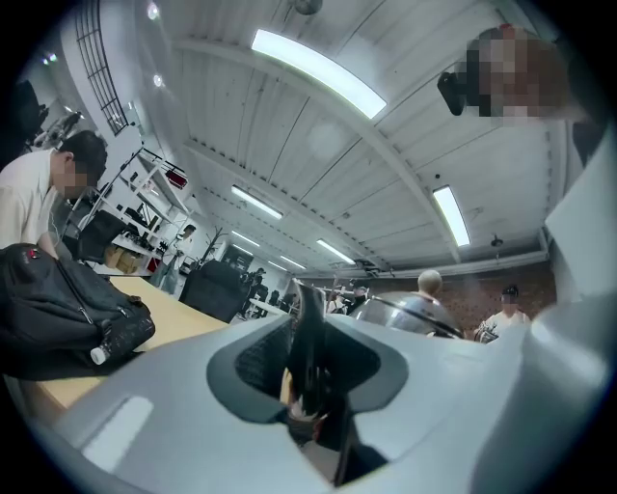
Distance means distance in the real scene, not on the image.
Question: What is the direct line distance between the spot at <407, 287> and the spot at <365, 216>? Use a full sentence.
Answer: The vector from the spot at <407, 287> to the spot at <365, 216> has a length of 6.7 ft.

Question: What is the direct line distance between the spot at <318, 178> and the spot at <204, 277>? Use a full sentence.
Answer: The vector from the spot at <318, 178> to the spot at <204, 277> has a length of 6.2 ft.

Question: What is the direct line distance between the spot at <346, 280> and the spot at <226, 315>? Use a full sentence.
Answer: The vector from the spot at <346, 280> to the spot at <226, 315> has a length of 12.8 ft.

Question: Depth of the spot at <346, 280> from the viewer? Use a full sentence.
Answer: The estimated depth of the spot at <346, 280> from the camera is 14.2 ft.

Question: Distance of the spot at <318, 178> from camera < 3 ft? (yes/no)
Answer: no

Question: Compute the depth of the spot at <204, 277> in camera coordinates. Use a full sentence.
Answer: Along the camera's viewing axis, the spot at <204, 277> is 3.1 ft out.

